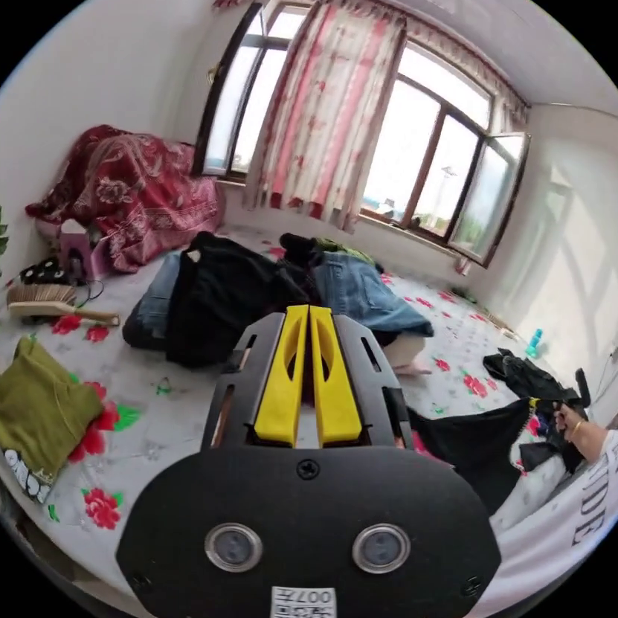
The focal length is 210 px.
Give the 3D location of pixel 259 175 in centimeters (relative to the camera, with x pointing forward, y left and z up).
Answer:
(137.0, 37.5, 101.0)

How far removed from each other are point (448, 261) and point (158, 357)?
2423 mm

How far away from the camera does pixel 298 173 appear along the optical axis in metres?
1.390

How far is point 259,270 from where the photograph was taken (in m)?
0.510

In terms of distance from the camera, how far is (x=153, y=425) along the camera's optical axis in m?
0.311

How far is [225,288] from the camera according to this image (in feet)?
1.453

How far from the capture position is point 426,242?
1.772m

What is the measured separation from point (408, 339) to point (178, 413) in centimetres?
63.4

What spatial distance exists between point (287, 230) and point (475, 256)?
1.811 m

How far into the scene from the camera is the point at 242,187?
4.829 feet

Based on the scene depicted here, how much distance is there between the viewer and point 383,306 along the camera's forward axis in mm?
582

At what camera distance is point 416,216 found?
1.903 metres

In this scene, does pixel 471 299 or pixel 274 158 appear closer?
pixel 274 158

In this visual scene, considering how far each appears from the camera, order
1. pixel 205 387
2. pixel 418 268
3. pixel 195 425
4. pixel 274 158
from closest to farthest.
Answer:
pixel 195 425, pixel 205 387, pixel 274 158, pixel 418 268

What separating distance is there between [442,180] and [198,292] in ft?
8.088

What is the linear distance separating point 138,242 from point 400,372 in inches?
45.61

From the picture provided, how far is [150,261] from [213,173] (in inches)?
33.70

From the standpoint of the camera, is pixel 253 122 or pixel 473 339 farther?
pixel 253 122

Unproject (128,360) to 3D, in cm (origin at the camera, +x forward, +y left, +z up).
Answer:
(40.5, 46.1, -13.1)

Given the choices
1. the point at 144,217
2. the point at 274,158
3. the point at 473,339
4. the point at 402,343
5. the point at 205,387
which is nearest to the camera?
the point at 205,387

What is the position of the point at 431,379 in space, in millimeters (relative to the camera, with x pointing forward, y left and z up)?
(669, -453, -262)

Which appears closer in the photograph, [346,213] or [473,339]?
[473,339]

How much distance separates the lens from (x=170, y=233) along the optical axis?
36.89 inches
